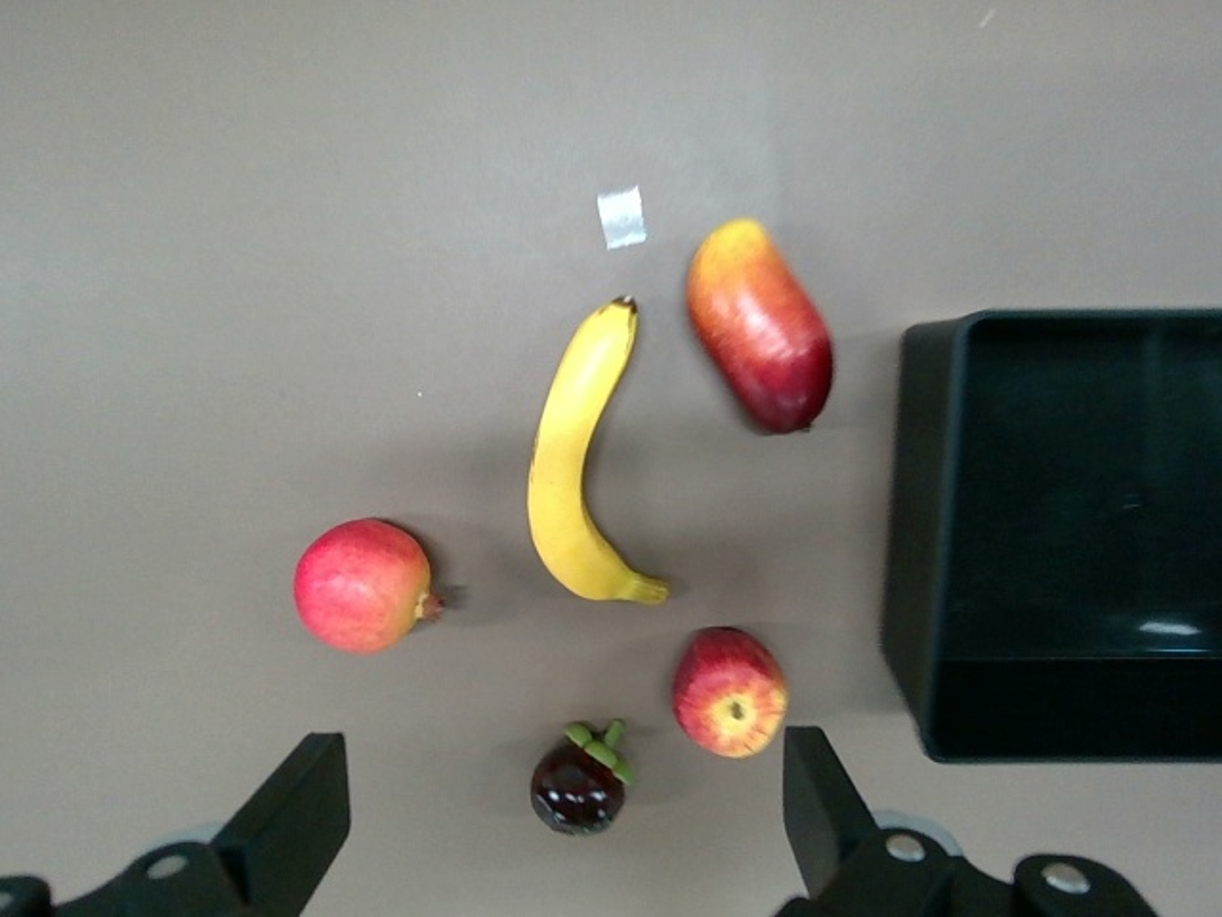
- Compared to 1 in, is the small red apple seen at (728,696) wider? Write 1 for yes and 0 for no.
- 1
- I'd like the distance from the camera to the banana.
- 17.6 in, roughly.
